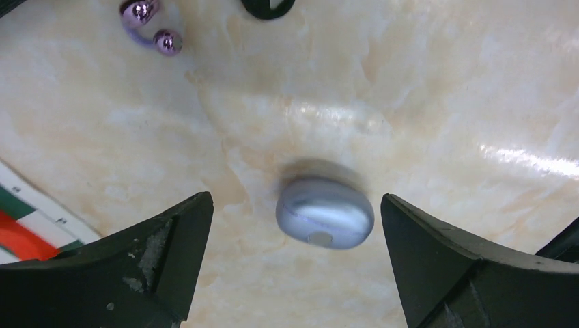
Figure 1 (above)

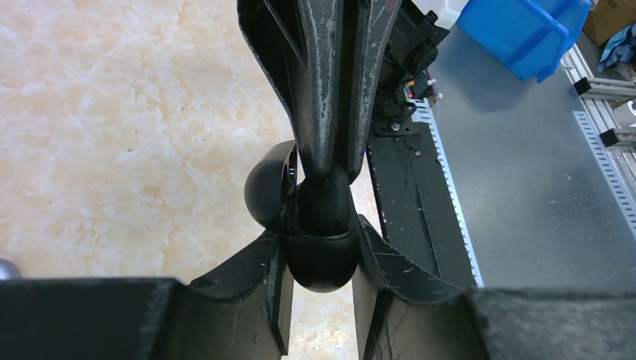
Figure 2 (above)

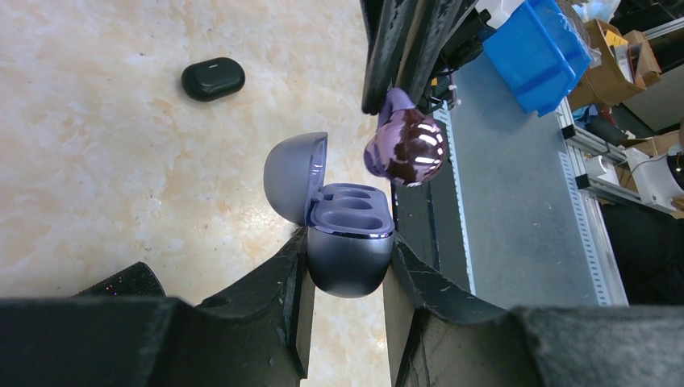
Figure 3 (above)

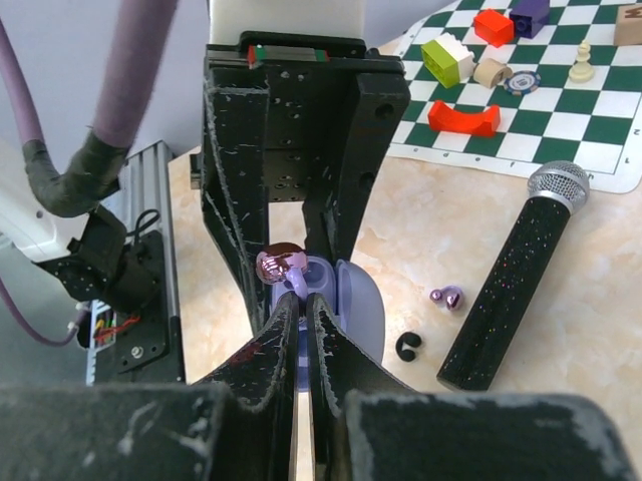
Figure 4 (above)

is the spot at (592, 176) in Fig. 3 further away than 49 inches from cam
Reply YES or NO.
NO.
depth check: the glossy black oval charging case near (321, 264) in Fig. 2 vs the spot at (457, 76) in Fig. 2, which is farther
The spot at (457, 76) in Fig. 2 is further away.
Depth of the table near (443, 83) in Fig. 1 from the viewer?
Maybe 6.1 inches.
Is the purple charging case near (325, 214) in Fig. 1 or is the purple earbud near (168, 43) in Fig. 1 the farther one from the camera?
The purple charging case is further away.
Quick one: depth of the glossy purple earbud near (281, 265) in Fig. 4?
5.8 inches or so.
